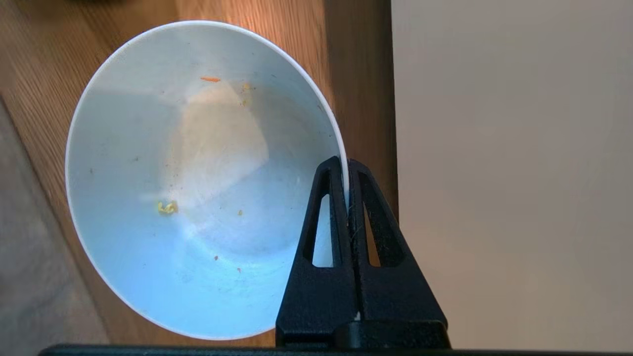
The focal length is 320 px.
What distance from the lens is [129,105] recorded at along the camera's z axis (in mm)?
144

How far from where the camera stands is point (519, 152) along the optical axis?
0.951 ft

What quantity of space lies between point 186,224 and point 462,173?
303 mm

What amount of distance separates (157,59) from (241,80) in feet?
0.123

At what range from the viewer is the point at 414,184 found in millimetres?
448

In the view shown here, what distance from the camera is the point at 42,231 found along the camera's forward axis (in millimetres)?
420

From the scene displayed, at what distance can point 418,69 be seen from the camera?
388 mm

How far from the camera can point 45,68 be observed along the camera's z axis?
15.22 inches

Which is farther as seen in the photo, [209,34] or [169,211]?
[169,211]

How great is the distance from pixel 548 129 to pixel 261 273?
25.7 centimetres

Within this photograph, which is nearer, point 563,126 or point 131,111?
point 131,111

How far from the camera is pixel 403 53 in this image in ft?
1.323

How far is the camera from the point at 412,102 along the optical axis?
41.0 centimetres

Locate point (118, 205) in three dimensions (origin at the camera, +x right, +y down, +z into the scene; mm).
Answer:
(-94, 12, 151)

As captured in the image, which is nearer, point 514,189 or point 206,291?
point 206,291

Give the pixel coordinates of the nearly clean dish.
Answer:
(198,187)

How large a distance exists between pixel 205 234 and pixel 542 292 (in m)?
0.315

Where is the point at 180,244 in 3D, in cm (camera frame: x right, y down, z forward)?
(-7.1, 3.4, 16.7)
